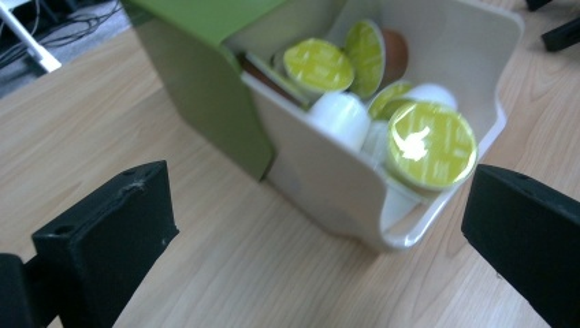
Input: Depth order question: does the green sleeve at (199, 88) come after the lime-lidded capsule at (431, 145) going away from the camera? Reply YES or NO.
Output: YES
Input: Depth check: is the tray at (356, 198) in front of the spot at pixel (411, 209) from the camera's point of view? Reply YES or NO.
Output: YES
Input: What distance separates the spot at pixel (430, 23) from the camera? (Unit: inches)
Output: 7.9 in
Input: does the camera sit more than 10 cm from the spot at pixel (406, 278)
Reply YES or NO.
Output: YES
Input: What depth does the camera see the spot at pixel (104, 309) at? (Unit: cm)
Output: 6.1 cm
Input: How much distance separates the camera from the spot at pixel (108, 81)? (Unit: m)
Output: 0.353 m
